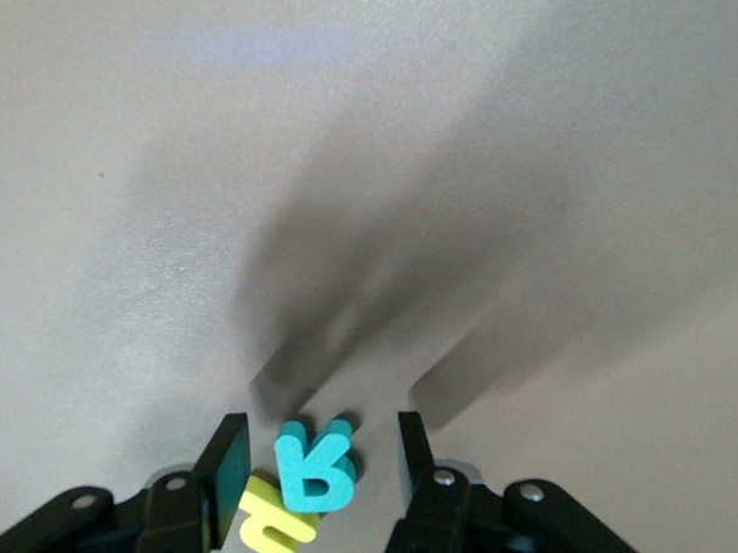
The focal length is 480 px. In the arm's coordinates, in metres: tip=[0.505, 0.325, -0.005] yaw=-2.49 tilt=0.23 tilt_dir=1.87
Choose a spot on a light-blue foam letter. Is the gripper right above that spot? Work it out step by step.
Light-blue foam letter: at (317, 473)
Where the gripper would land: (322, 432)
Gap right in the picture ~ -0.002 m
Gap up in the picture ~ -0.012 m
Picture right, in the arm's axes = (cos(yaw), sin(yaw)) = (cos(-2.49), sin(-2.49)) = (-0.795, -0.606)
Picture up, in the arm's axes = (-sin(yaw), cos(yaw)) = (0.606, -0.795)
Move = gap right * picture right + gap up * picture up = -0.002 * (-0.795, -0.606) + (-0.012) * (0.606, -0.795) = (-0.006, 0.011) m
Target = tip + move = (0.505, 0.325) + (-0.006, 0.011) = (0.499, 0.336) m
Length of the move = sqrt((-0.006)**2 + 0.011**2) = 0.013 m
Lined up (within 0.02 m)? 0.013 < 0.02, so yes
